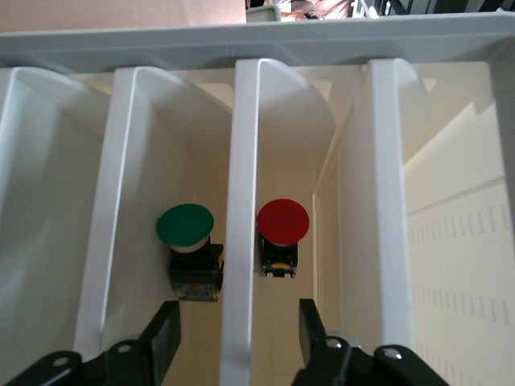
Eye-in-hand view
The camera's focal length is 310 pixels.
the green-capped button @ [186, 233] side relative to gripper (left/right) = left
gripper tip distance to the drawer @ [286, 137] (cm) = 13.0
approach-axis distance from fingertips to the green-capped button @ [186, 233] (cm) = 4.6
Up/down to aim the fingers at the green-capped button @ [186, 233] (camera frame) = up
